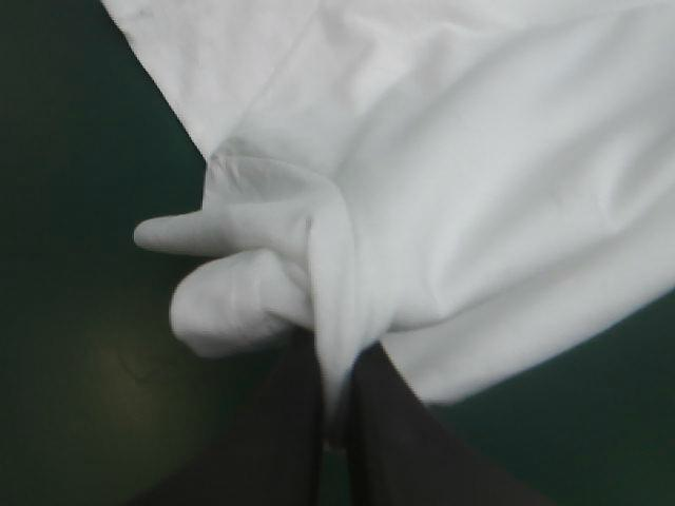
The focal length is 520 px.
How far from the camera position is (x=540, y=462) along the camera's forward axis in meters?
0.29

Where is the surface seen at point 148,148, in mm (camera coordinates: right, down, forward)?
(-102, -44, 290)

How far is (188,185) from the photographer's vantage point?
0.29 m

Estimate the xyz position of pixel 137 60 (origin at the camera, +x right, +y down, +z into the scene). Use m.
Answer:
(-0.108, -0.092, 0.291)

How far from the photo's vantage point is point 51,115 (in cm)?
29.2

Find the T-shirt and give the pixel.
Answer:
(443,190)

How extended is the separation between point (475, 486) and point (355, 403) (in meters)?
0.03

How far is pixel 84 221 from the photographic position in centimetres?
28.9

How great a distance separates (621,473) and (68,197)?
34.1 cm

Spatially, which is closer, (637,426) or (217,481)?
(217,481)

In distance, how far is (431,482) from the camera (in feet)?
0.20

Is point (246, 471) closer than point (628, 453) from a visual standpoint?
Yes

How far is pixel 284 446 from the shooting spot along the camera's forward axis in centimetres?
7.1

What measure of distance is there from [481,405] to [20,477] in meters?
0.25

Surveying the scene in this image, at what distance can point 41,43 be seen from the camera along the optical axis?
292 mm

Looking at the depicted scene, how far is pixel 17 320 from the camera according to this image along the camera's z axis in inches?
11.35
